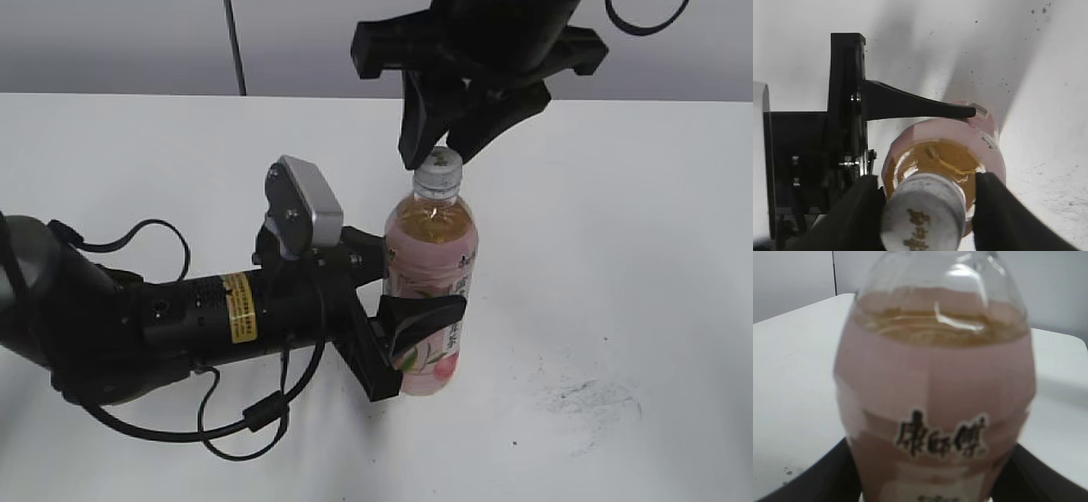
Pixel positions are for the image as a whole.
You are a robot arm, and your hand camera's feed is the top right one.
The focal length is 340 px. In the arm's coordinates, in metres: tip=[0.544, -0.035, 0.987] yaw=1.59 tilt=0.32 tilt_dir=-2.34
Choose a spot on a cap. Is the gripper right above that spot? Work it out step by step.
Cap: at (922, 227)
Going straight down, the gripper lands at: (928, 198)
Gap right in the image ≈ 0.000 m
Gap up in the image ≈ -0.007 m
Image right, in the arm's axes = (cos(yaw), sin(yaw)) = (cos(1.59), sin(1.59)) = (-0.019, 1.000)
Image up, in the arm's axes = (-sin(yaw), cos(yaw)) = (-1.000, -0.019)
Move = gap right * image right + gap up * image up = 0.000 * (-0.019, 1.000) + (-0.007) * (-1.000, -0.019) = (0.007, 0.000) m
Goal = tip + move = (0.544, -0.035) + (0.007, 0.000) = (0.551, -0.035) m
Distance to move = sqrt(0.007^2 + 0.000^2) = 0.007 m
Lined up (within 0.02 m)? 0.007 < 0.02, so yes
